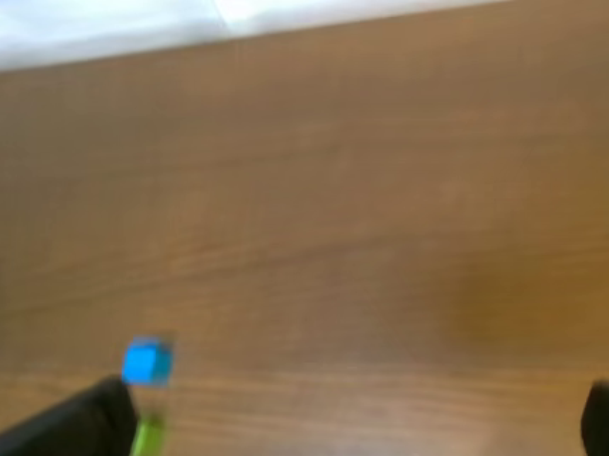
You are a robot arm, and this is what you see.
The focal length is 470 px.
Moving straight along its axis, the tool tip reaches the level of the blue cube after 21.2 cm.
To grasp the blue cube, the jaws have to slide left.
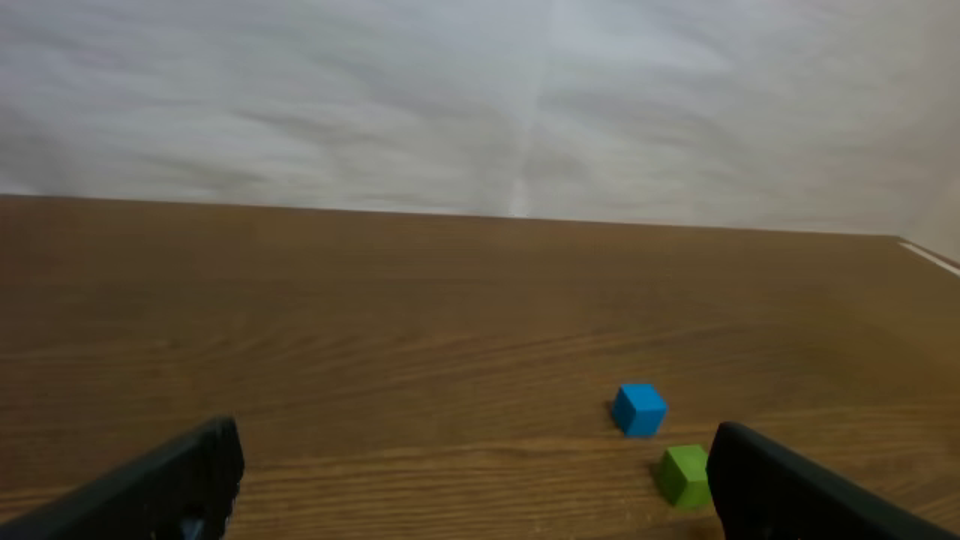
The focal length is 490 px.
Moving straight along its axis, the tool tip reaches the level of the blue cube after 20.2 cm.
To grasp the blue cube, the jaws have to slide right.
